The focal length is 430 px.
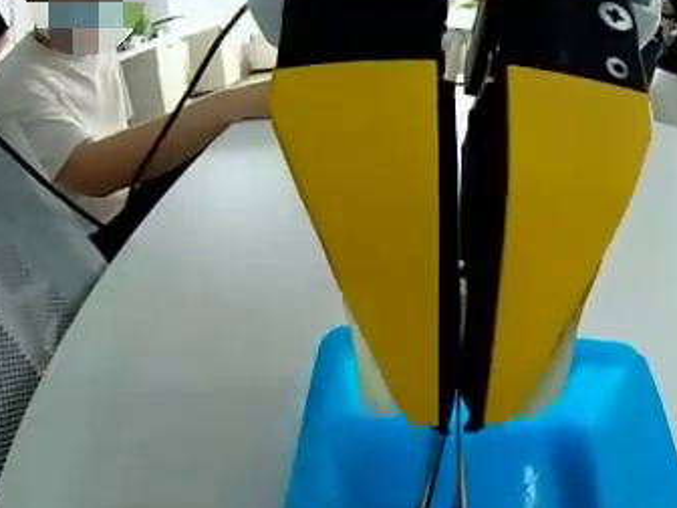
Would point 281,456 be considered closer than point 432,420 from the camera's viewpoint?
No

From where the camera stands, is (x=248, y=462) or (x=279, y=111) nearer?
(x=279, y=111)

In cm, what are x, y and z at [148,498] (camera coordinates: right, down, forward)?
(-9.0, 9.8, 15.1)

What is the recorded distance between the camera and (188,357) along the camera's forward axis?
217 mm

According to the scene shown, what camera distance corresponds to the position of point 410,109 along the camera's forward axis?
0.155 ft

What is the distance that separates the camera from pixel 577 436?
0.147 meters

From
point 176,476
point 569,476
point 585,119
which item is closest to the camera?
point 585,119

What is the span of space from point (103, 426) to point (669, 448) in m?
0.247

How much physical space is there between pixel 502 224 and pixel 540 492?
141 millimetres

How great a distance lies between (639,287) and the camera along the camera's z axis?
0.764 feet

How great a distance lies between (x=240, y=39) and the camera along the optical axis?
3975 mm

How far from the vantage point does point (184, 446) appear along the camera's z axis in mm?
172

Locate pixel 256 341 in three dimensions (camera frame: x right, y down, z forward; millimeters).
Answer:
(-44, 45, 222)

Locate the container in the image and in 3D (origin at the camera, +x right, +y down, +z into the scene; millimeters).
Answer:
(621,488), at (100, 84, 112)

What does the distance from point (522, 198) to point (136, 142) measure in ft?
1.907

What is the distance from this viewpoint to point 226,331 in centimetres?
23.1

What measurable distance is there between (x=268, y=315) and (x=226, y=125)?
38.5 centimetres

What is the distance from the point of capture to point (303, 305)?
242 mm
